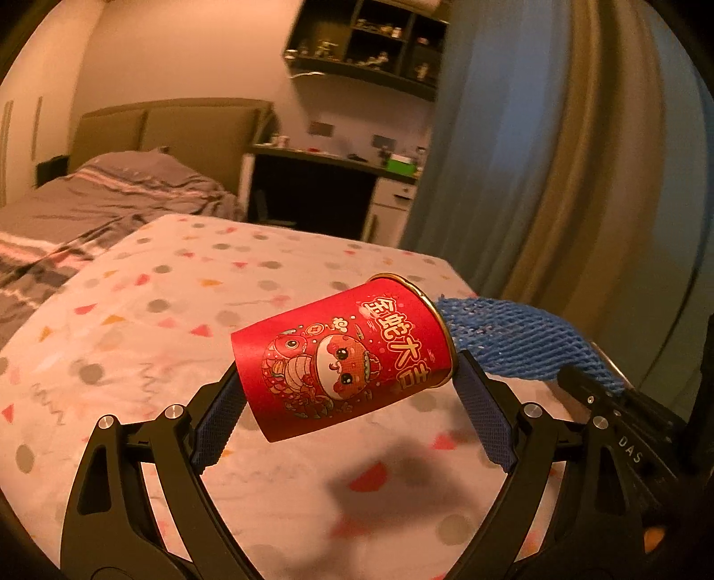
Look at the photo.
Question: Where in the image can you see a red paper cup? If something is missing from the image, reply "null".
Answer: 344,362

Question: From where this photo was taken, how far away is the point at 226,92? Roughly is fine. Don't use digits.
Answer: One hundred forty centimetres.

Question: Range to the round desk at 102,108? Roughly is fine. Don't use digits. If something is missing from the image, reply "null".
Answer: null

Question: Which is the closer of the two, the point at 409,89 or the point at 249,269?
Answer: The point at 249,269.

